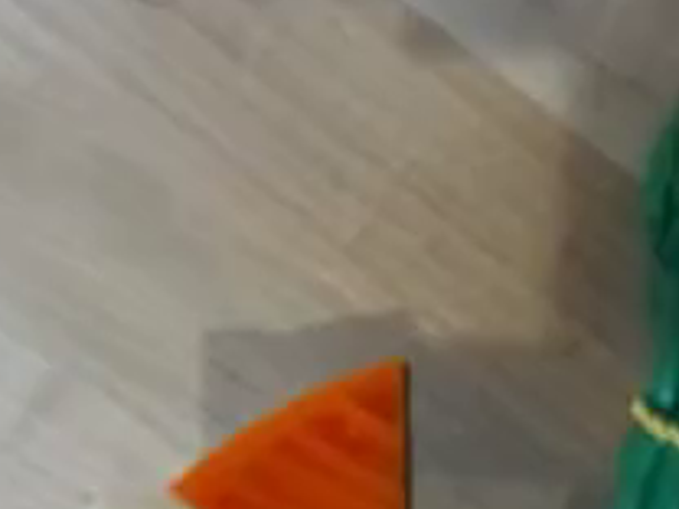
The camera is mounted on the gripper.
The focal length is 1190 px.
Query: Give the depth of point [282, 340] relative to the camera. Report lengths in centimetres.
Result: 22.4 centimetres
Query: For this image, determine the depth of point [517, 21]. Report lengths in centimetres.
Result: 21.2 centimetres
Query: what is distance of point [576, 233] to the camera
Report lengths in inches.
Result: 8.5 inches
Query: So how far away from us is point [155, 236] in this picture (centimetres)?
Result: 22.3 centimetres
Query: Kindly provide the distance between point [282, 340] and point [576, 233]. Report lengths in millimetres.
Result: 58 millimetres
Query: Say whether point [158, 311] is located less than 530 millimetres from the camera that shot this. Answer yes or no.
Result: Yes
